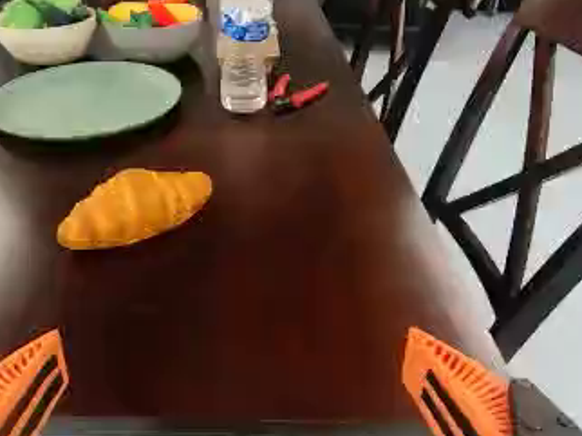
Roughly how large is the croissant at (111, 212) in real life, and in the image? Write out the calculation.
True size: about 13.9 cm
Edges: (57, 233), (207, 177)
Size in pixels = sqrt((207 - 57)^2 + (233 - 177)^2) = 160 px
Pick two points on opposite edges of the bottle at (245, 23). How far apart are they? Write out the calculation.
True size: about 5.7 cm
Edges: (221, 23), (270, 23)
Size in pixels = 270 - 221 = 49 px
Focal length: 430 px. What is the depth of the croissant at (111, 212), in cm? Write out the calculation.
Distance from the camera = focal length * true size / size in pixels = 430 * 13.9 / 160 = 37.4 cm
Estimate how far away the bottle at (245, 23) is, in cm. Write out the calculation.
Distance from the camera = focal length * true size / size in pixels = 430 * 5.7 / 49 = 50.0 cm
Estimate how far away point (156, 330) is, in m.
0.298
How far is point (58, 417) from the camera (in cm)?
25.1
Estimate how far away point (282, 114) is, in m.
0.562
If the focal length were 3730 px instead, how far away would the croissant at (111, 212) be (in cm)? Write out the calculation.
Distance from the camera = focal length * true size / size in pixels = 3730 * 13.9 / 160 = 324.0 cm
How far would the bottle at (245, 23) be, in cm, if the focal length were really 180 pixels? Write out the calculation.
Distance from the camera = focal length * true size / size in pixels = 180 * 5.7 / 49 = 20.9 cm
